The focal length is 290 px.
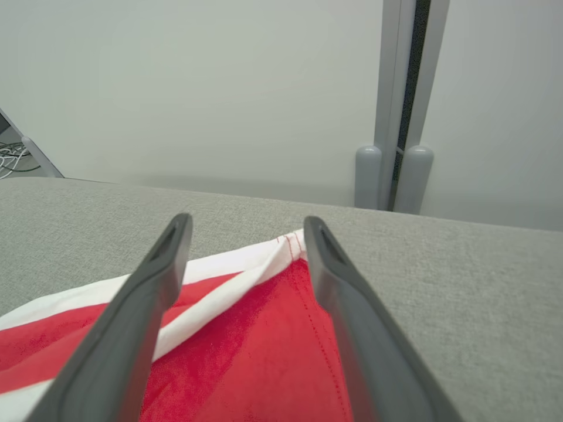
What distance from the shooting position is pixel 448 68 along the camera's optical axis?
36.7cm

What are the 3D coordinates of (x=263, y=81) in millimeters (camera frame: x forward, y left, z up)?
(439, 29, 200)

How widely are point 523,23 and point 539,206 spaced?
0.278m

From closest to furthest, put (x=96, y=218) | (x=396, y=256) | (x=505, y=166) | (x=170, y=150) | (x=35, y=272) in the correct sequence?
(x=396, y=256) → (x=35, y=272) → (x=96, y=218) → (x=505, y=166) → (x=170, y=150)

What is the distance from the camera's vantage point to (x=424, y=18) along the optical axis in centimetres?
34.3

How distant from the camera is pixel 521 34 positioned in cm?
32.2

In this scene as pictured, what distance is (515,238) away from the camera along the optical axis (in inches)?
8.12

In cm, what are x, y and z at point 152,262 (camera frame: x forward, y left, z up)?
(7.8, 3.6, -1.4)

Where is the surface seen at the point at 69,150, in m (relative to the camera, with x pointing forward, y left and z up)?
(0.739, 0.589, 0.170)

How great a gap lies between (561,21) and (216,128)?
473 millimetres

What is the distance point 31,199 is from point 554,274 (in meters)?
0.487

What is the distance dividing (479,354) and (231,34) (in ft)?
1.451

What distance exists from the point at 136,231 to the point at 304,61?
0.317m

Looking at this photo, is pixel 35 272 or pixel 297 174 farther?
pixel 297 174

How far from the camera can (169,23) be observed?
1.350 feet

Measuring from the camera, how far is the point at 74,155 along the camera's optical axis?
749mm

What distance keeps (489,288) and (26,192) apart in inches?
18.83

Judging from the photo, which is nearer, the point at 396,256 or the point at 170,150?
the point at 396,256

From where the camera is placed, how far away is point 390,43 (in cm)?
36.1

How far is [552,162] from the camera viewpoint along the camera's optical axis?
1.356ft

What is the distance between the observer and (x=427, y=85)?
38.8 cm

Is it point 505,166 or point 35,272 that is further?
point 505,166

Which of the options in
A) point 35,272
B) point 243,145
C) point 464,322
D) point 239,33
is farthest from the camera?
point 243,145
